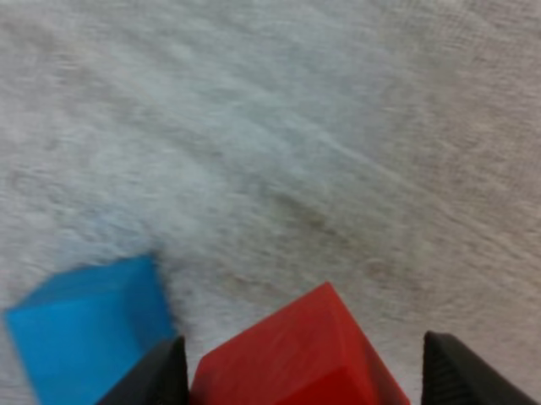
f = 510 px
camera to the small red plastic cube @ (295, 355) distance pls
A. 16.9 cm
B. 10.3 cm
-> B
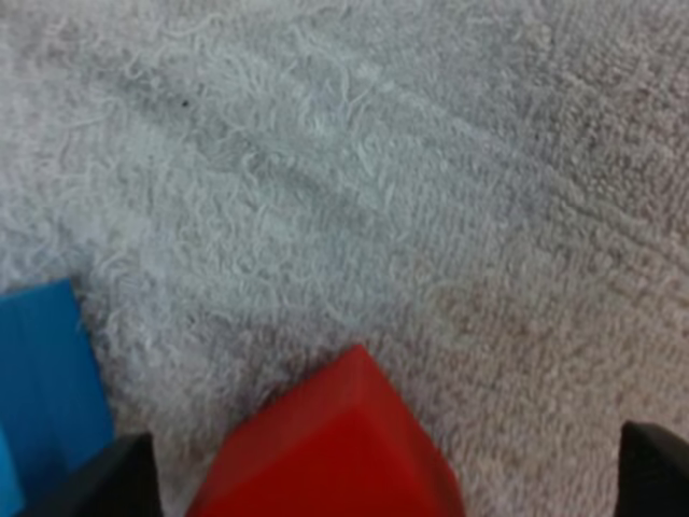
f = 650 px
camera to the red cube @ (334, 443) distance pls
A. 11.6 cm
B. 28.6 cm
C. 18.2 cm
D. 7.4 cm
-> A
